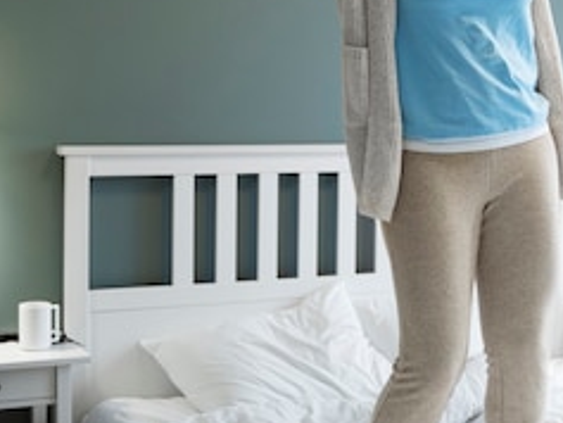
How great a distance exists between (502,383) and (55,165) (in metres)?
1.44

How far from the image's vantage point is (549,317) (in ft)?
6.50

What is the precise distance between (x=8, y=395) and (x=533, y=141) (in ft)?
4.45

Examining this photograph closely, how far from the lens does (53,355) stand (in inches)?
106

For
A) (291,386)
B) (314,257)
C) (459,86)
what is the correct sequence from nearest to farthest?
1. (459,86)
2. (291,386)
3. (314,257)

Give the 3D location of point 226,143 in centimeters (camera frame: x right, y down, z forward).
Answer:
(-15, -18, 316)

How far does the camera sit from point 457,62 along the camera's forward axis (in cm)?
191

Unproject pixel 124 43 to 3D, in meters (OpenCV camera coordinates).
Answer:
(-0.40, -0.43, 3.04)

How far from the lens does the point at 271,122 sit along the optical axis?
321cm

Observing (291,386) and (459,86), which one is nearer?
(459,86)

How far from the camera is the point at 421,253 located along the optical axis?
6.20ft

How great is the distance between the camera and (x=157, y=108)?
3079 mm

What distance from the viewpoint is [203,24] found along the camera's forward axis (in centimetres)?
311

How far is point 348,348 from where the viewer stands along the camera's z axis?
2.90 metres

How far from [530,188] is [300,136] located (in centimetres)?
137

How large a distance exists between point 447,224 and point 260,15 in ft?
4.70

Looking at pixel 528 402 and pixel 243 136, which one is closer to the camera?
pixel 528 402

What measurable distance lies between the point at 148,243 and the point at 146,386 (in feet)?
1.19

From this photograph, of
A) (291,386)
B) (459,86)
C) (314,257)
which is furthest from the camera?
(314,257)

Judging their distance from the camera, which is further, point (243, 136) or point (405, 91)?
point (243, 136)

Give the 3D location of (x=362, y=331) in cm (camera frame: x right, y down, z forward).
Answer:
(21, 31, 306)

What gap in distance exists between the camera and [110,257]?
121 inches

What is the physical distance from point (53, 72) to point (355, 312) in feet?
3.26
